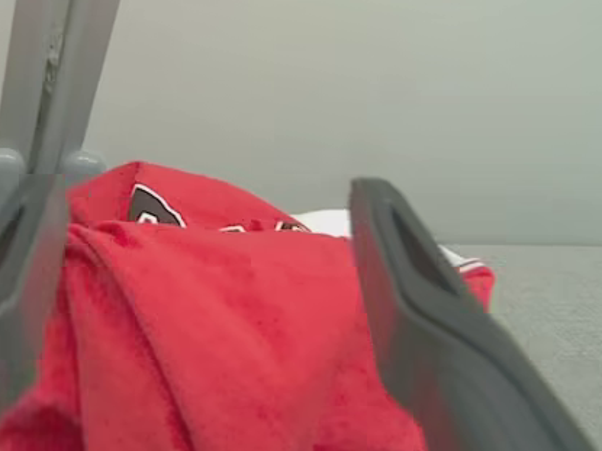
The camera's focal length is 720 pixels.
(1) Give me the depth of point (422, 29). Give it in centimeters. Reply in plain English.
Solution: Relative to the camera, point (422, 29) sits at a depth of 68.1 cm.
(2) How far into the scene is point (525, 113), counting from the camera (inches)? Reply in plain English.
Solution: Point (525, 113) appears at a camera distance of 31.6 in.
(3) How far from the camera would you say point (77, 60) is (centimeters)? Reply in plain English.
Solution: Seen from the camera, point (77, 60) lies at a depth of 57.6 cm.
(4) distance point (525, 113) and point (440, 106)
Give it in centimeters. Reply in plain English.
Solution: Straight-line distance, point (525, 113) to point (440, 106): 11.0 cm.
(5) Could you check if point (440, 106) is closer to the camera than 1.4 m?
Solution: yes
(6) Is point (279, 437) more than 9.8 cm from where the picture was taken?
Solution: yes
